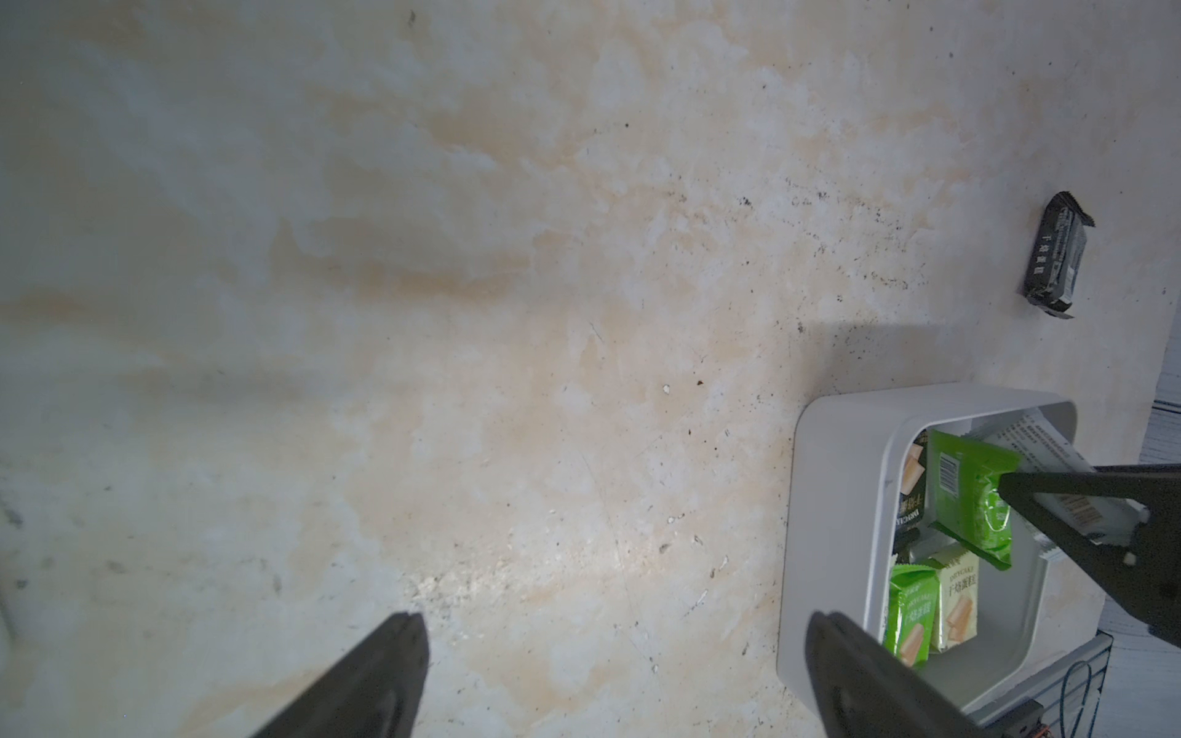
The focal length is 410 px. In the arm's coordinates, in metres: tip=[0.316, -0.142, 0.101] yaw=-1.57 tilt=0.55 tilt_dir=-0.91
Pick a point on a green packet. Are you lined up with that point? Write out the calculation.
Green packet: pixel (966, 462)
Spot straight below the gripper: (505, 477)
Gap right in the picture: about 0.268 m
Gap up in the picture: about -0.021 m (as if seen from straight overhead; perspective puts the point's pixel above the landing spot)
Picture right, in the arm's axes = (cos(yaw), sin(yaw)) = (cos(-1.57), sin(-1.57)) = (0.001, -1.000)
Picture up, in the arm's axes = (-sin(yaw), cos(yaw)) = (1.000, 0.001)
Move = gap right * picture right + gap up * picture up = 0.268 * (0.001, -1.000) + (-0.021) * (1.000, 0.001) = (-0.021, -0.268) m
Goal = tip + move = (0.316, -0.142) + (-0.021, -0.268) = (0.295, -0.410) m
Distance to move = sqrt((-0.021)^2 + (-0.268)^2) = 0.269 m
Lined up (within 0.02 m)? 0.269 >= 0.02, so no
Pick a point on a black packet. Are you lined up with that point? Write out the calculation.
Black packet: pixel (1052, 272)
Spot straight below the gripper: (505, 477)
Gap right in the picture: about 0.401 m
Gap up in the picture: about 0.091 m
Picture right, in the arm's axes = (cos(yaw), sin(yaw)) = (cos(-1.57), sin(-1.57)) = (0.001, -1.000)
Picture up, in the arm's axes = (-sin(yaw), cos(yaw)) = (1.000, 0.001)
Move = gap right * picture right + gap up * picture up = 0.401 * (0.001, -1.000) + 0.091 * (1.000, 0.001) = (0.091, -0.401) m
Goal = tip + move = (0.316, -0.142) + (0.091, -0.401) = (0.407, -0.543) m
Distance to move = sqrt(0.091^2 + (-0.401)^2) = 0.411 m
Lined up (within 0.02 m)? 0.411 >= 0.02, so no
